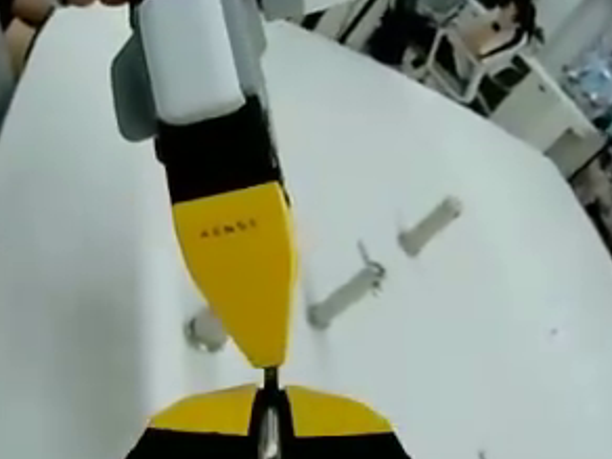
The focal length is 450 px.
Estimate the camera's range to pixel (497,342). In m, please.

0.403

Estimate the camera's range to pixel (552,395). In m, please.

0.409

Estimate the camera's range to pixel (596,141). In m, please.

3.170

